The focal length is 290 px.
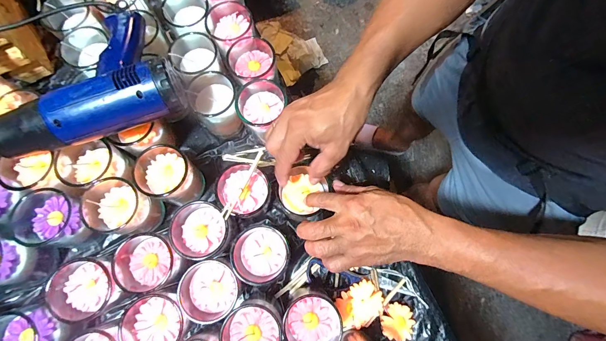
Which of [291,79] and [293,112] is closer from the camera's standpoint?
[293,112]

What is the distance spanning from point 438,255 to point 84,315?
0.428 metres

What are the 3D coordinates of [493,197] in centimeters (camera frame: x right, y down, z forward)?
(32.5, 4.6, 50.1)

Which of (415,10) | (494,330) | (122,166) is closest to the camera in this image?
(415,10)

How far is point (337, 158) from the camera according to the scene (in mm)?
342

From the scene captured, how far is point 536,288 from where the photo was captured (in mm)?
278

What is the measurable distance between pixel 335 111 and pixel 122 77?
9.96 inches

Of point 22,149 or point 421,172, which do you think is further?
point 421,172

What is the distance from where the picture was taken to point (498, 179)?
0.479m

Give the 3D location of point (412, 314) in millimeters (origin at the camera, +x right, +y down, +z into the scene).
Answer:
(161, 211, 432)

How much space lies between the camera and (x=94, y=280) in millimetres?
364

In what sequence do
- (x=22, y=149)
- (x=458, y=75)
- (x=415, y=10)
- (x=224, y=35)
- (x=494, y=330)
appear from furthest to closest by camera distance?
(x=494, y=330) > (x=458, y=75) > (x=224, y=35) > (x=22, y=149) > (x=415, y=10)

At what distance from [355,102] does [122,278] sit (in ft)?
1.195

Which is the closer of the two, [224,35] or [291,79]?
[224,35]

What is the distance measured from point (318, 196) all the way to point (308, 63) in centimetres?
107.6

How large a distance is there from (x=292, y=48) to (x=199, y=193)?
1052mm

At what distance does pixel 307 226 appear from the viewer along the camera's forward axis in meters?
0.337

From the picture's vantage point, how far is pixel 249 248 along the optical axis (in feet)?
1.305

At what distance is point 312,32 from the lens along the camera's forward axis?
1.386 meters

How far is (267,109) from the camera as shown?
43.4 cm

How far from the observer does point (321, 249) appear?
328mm

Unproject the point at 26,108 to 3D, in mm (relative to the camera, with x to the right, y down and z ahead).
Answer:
(-325, -72, 345)
